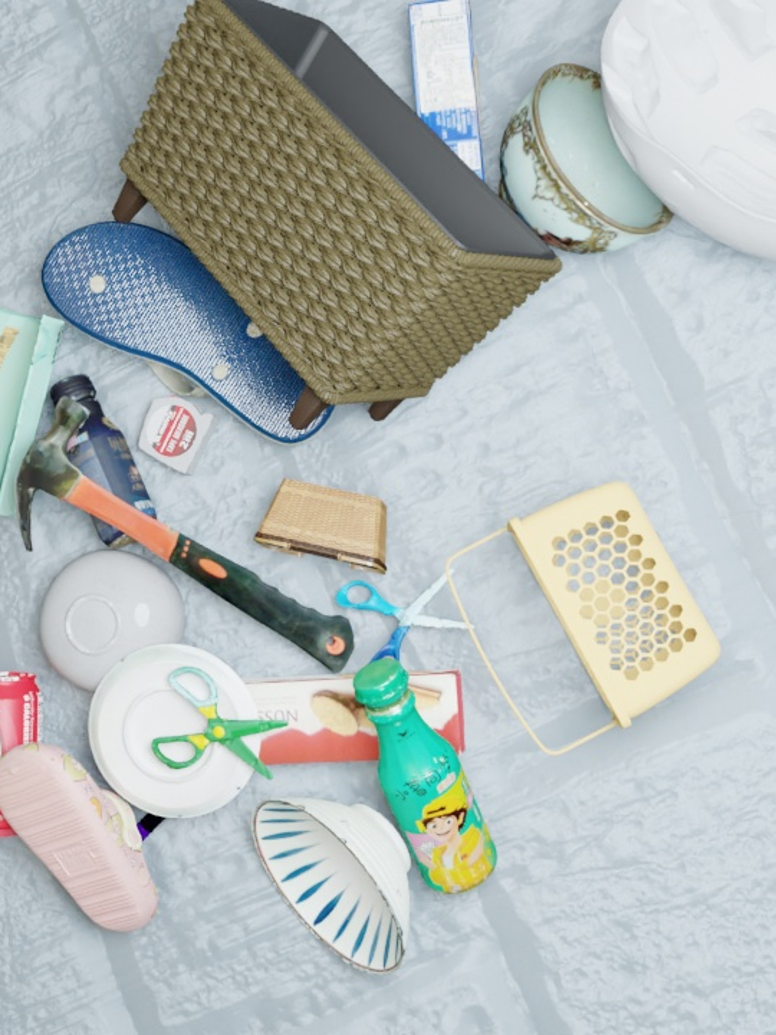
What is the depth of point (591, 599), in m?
1.010
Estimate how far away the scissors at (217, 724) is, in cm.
112.5
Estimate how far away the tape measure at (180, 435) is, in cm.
120.5
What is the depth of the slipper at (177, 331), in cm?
118.8
